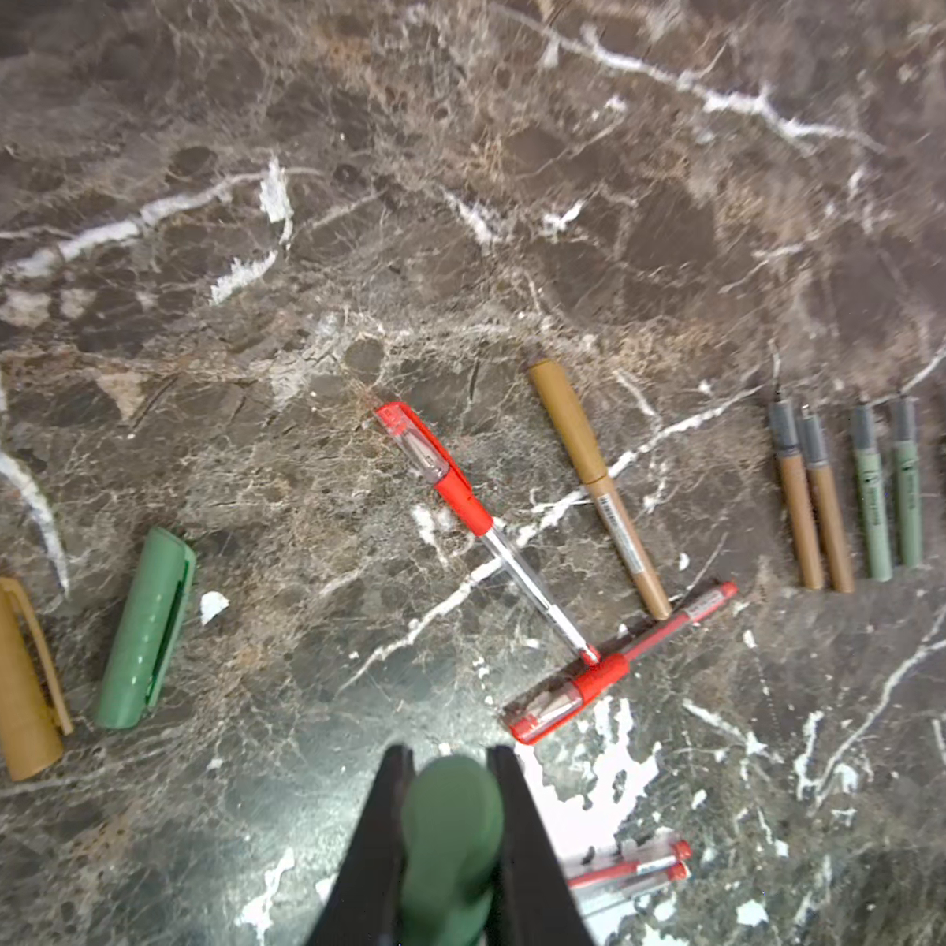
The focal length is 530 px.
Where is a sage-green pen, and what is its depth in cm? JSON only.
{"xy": [862, 431], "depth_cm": 34.6}
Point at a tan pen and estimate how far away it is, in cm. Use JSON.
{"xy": [568, 418], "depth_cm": 24.2}
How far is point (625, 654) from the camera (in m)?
0.258
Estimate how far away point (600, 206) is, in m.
0.265
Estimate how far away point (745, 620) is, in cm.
30.5
